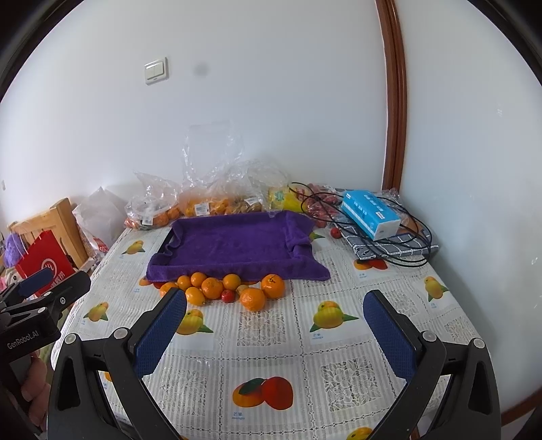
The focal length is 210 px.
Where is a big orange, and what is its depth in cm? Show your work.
Pixel: (273, 287)
Endpoints: (266, 276), (280, 297)
Apparent span = √((280 - 266)² + (297 - 276)²) = 25 px
Real span ≈ 4.5 cm
Distance from the camera = focal length · real span / apparent span = 210 · 4.5 / 25 = 37.8 cm
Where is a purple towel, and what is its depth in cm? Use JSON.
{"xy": [254, 245], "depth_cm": 49.4}
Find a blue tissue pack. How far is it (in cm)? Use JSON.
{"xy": [373, 216], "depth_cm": 45.1}
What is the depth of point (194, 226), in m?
0.554
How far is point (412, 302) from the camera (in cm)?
31.3
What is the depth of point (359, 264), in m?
0.414
